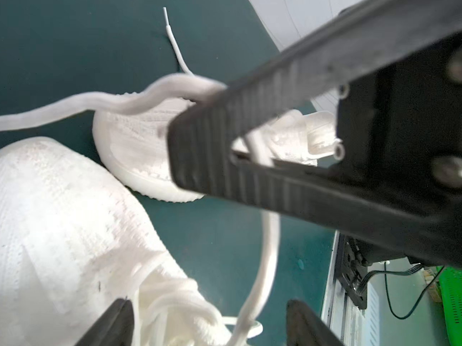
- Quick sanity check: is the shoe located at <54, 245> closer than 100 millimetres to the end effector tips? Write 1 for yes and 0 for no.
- 1
